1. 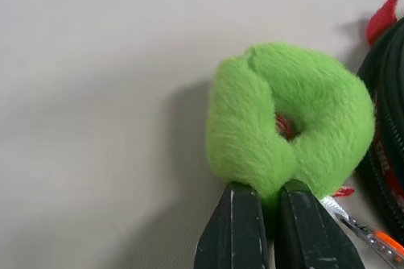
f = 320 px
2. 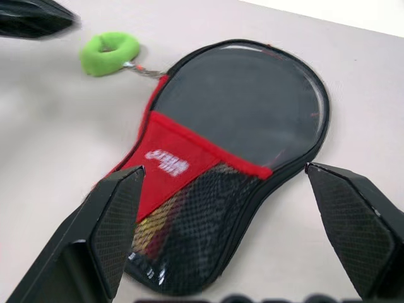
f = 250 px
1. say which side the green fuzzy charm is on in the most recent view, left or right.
Left
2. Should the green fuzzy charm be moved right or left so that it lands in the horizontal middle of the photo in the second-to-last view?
Left
